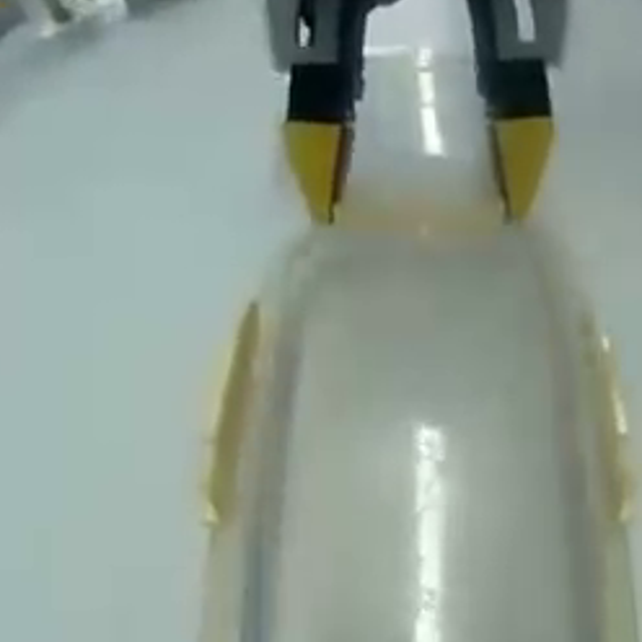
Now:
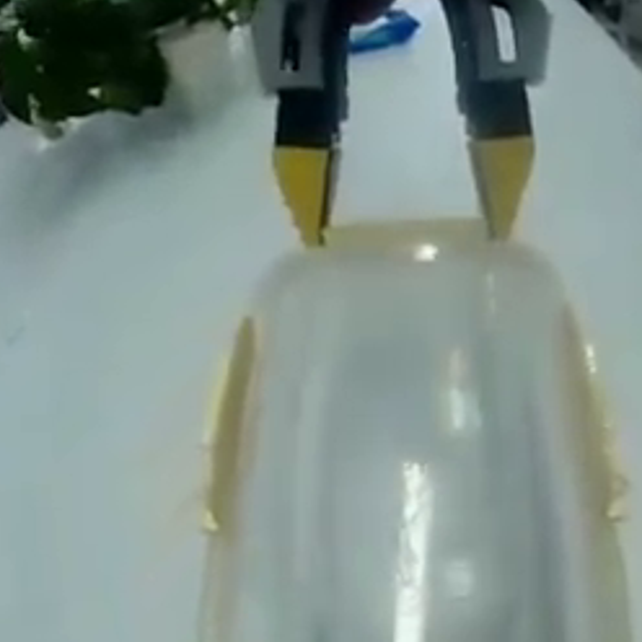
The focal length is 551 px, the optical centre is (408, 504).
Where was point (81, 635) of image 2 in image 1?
[79, 248]
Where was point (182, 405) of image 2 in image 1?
[199, 105]
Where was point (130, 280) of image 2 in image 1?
[150, 67]
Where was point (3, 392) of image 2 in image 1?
[22, 151]
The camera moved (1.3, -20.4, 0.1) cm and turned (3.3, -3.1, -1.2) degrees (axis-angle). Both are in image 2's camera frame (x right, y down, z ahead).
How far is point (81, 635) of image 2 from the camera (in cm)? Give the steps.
In image 1: (79, 248)
Lens distortion: too large to triangulate
Depth ≈ 25.8 cm
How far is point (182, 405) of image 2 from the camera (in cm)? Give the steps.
In image 1: (199, 105)
Lens distortion: too large to triangulate
Depth ≈ 30.9 cm
